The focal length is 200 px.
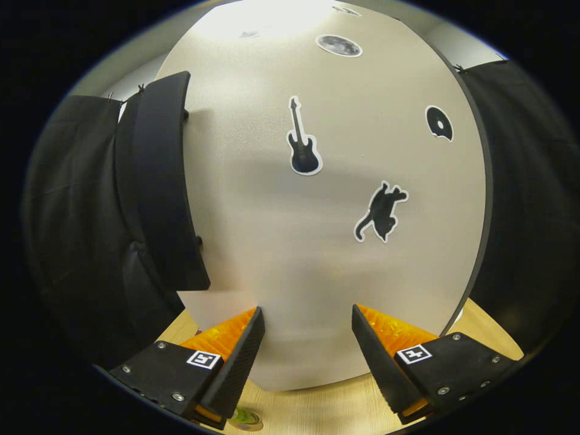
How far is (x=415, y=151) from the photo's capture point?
0.14m

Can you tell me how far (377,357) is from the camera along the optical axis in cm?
7.3

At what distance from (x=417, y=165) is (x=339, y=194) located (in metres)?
0.09

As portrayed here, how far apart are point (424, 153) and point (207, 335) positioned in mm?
243

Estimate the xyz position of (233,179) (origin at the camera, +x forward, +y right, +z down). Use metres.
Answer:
(0.126, -0.039, -0.029)

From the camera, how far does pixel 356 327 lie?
125 mm

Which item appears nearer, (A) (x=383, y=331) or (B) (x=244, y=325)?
(A) (x=383, y=331)

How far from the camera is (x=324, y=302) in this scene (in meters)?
0.16

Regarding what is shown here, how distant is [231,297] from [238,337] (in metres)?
0.05

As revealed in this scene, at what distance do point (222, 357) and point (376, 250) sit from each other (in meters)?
0.15

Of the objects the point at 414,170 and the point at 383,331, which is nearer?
the point at 383,331

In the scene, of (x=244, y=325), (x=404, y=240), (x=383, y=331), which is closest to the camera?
(x=383, y=331)

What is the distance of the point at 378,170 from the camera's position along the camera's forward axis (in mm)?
138

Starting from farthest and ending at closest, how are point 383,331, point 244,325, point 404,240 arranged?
point 404,240 > point 244,325 > point 383,331

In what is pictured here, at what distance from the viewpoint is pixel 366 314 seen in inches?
4.89

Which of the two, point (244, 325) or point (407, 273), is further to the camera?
point (407, 273)

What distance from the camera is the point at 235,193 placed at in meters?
0.13

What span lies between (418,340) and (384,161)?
0.489ft

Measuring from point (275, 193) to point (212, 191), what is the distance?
0.145ft

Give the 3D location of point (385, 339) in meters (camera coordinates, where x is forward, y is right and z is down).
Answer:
(0.083, 0.056, 0.084)

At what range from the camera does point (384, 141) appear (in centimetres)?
13.3

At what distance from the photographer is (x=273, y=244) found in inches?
5.52

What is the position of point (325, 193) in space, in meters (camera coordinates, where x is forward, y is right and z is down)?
(0.136, 0.026, -0.020)
